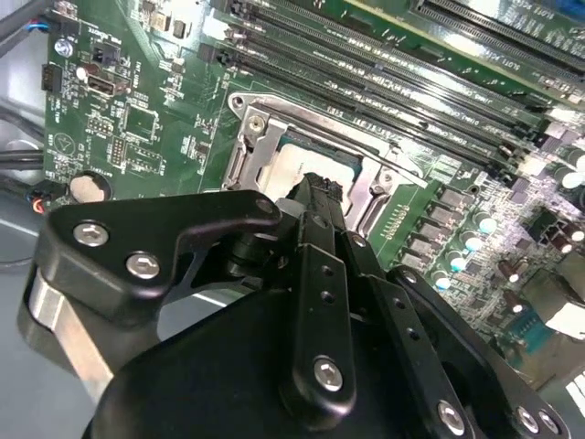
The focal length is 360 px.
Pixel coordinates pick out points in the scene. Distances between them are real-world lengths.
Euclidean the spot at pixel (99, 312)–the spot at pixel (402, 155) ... 6 in
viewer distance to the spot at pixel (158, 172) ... 8 in
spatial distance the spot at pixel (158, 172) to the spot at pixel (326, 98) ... 4 in
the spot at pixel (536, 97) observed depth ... 6 in
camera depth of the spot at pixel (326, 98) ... 7 in
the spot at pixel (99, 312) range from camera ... 3 in
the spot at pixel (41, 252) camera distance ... 3 in
